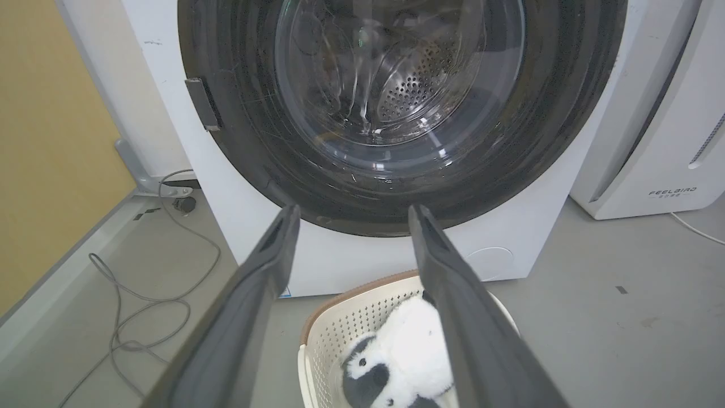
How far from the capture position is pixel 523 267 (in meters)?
0.590

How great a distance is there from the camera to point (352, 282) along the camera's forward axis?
58.7cm

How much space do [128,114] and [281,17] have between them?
34.83 inches

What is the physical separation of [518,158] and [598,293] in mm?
471

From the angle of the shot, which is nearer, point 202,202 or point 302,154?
point 302,154

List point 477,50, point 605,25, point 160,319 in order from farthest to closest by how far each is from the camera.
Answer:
point 160,319 → point 477,50 → point 605,25

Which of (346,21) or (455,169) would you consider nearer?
(346,21)

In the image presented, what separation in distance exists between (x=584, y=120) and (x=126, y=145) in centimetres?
122.0

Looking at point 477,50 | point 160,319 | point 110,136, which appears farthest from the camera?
point 110,136

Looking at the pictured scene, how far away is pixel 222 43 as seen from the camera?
29.9cm

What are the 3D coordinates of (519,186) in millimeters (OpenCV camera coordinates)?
(236, -16, 403)

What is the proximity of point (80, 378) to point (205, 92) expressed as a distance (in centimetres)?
67.7

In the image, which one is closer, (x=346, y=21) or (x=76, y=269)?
(x=346, y=21)

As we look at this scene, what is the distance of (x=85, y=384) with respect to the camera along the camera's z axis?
521 mm

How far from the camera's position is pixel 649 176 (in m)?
0.655

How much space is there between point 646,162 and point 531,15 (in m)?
0.612

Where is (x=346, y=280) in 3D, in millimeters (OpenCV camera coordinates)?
(-26, 177, 585)

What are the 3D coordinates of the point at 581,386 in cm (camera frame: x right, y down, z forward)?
(39.3, 33.4, 45.8)

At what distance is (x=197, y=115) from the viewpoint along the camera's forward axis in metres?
0.328

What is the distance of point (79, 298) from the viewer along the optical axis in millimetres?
705

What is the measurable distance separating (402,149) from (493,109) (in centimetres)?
14.3

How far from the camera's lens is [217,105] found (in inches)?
13.02

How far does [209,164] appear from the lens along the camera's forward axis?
406mm
